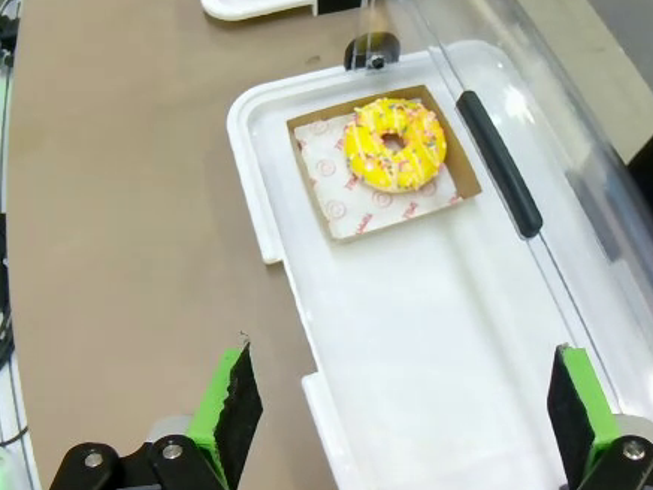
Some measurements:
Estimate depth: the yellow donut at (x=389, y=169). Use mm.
480 millimetres.

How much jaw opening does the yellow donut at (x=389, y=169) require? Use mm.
93 millimetres.

